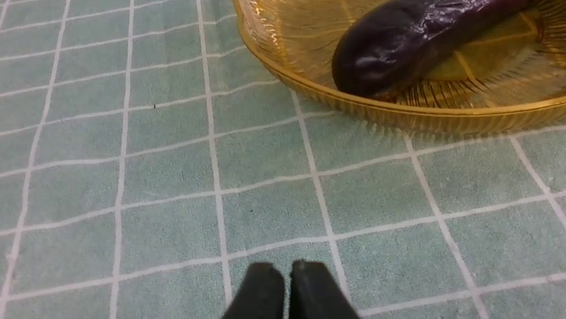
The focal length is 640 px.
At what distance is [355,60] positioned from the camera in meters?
0.314

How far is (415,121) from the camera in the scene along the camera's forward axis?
286mm

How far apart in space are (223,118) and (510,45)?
0.166 meters

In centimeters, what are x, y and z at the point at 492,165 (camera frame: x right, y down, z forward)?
(9.6, 0.3, 29.7)

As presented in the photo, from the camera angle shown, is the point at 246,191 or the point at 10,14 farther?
the point at 10,14

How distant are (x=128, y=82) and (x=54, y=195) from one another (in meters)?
0.094

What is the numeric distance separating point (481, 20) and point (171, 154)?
180 millimetres

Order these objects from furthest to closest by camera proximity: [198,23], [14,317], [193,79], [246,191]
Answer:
[198,23], [193,79], [246,191], [14,317]

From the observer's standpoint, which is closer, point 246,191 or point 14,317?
point 14,317

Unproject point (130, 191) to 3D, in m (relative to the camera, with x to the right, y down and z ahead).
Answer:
(-0.075, 0.016, 0.314)

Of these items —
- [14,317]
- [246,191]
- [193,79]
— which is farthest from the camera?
[193,79]

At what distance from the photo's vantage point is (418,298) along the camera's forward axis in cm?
25.1

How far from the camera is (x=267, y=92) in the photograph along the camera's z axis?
1.171ft

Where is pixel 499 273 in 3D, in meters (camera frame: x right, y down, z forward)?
(0.085, 0.045, 0.255)

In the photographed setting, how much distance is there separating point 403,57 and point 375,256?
0.104 meters

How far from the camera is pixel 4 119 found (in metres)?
0.371

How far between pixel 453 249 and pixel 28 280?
183 millimetres

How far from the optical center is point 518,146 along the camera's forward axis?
304mm

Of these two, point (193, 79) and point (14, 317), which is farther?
point (193, 79)

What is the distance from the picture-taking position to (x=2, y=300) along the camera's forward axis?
275mm

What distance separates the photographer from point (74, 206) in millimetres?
310

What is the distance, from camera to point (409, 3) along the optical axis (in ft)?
1.066

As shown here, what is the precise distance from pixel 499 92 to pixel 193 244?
0.576 ft
